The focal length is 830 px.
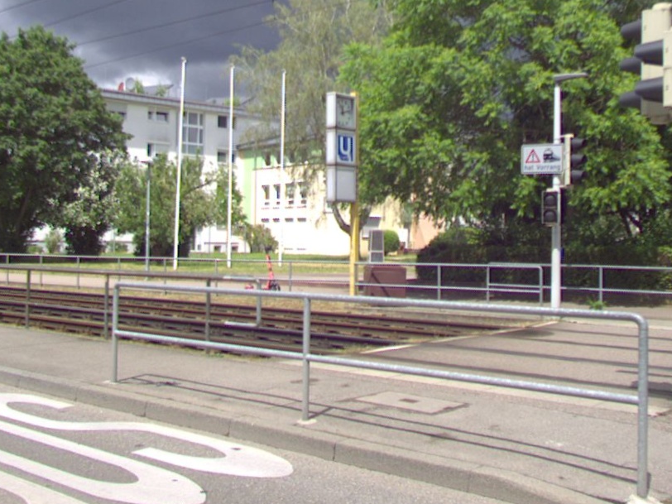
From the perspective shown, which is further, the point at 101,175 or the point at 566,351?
the point at 101,175

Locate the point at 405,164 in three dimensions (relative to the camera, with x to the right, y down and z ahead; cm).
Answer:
(155, -190, 1834)

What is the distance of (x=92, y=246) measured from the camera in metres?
41.8

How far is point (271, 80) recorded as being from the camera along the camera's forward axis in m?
43.2

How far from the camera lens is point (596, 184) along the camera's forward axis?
16.6m

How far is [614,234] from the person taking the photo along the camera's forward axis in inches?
775

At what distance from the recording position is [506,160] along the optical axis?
17.6m

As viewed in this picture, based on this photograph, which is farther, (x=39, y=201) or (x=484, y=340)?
(x=39, y=201)

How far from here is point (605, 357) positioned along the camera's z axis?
9.80 meters

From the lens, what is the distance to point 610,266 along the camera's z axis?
18.5 metres

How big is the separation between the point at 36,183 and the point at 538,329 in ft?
103

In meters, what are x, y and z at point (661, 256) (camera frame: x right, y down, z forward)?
(6.95, 0.09, 17.85)

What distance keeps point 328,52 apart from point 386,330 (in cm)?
3060

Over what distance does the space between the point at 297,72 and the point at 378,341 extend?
29.2 meters

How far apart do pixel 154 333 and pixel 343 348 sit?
3.78m

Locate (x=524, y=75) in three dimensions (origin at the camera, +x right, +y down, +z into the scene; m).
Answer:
(3.80, -3.46, 16.66)

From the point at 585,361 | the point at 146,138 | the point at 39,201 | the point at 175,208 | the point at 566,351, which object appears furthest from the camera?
the point at 146,138

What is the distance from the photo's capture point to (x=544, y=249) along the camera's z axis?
19.4 meters

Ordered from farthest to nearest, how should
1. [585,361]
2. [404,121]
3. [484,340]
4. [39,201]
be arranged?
[39,201]
[404,121]
[484,340]
[585,361]

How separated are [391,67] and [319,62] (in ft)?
77.4

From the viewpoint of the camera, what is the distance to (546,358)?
9.71 metres

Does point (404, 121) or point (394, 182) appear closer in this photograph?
point (404, 121)

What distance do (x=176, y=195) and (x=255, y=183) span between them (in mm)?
33174
